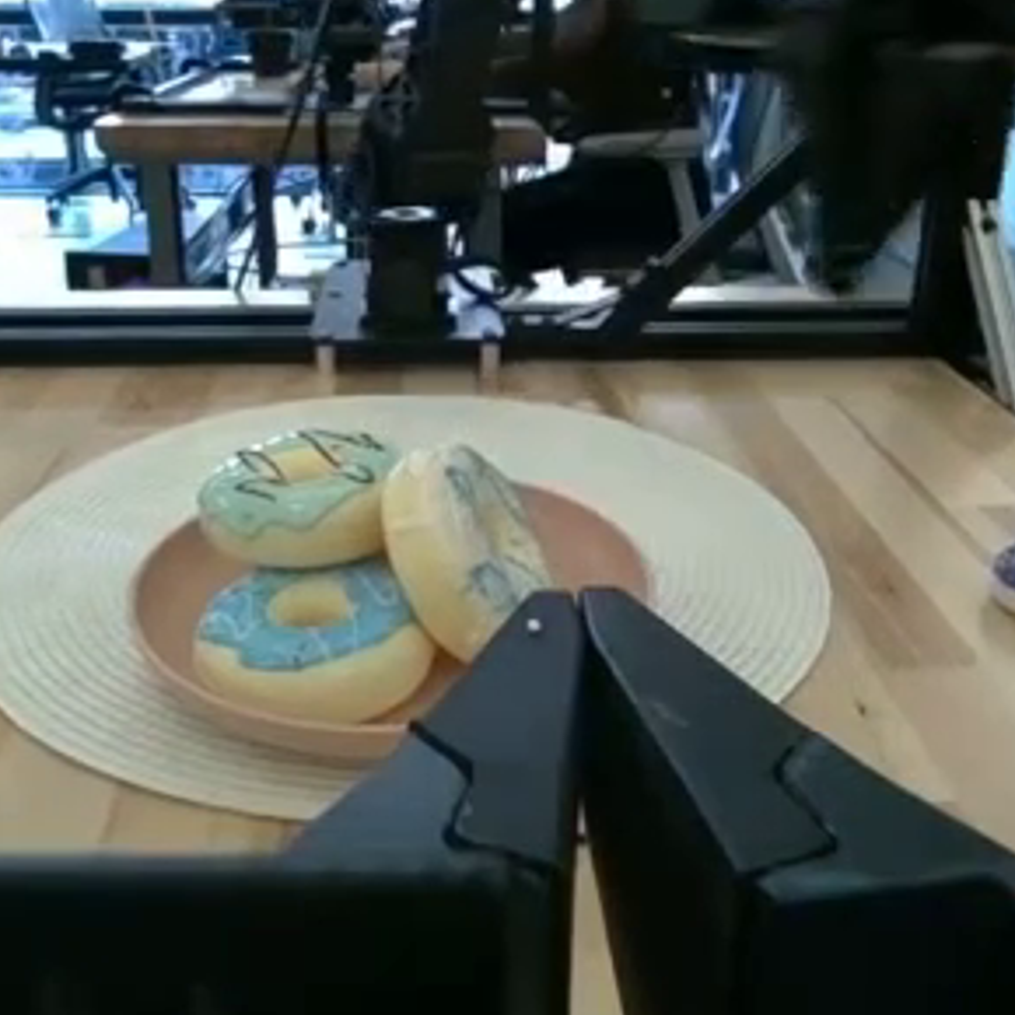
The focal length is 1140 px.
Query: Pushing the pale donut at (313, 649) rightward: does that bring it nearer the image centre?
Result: yes
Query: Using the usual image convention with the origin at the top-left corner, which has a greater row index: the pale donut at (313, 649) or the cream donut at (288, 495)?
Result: the pale donut
